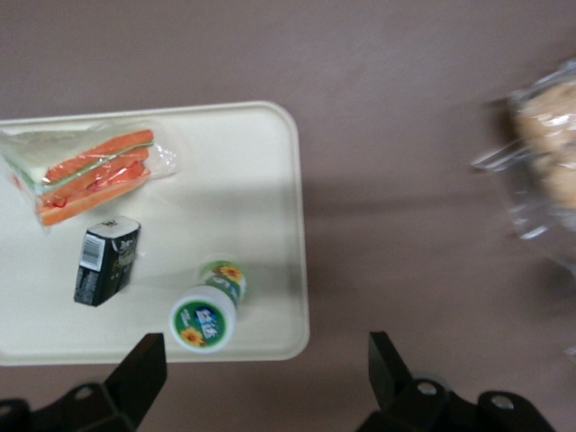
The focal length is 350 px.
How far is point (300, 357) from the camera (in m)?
0.38
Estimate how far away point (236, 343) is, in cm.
37.7
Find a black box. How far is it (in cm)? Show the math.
Location: (109, 247)
Opposite edges: (98, 304), (115, 217)
Size in the image = √((115 − 98)² + (304 − 217)²) = 89 px
True size ≈ 8.3 cm
Depth = focal length × true size / size in the image = 350 × 8.3 / 89 = 32.6 cm
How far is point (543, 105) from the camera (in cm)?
26.7
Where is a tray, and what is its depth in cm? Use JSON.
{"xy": [230, 202], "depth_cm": 34.1}
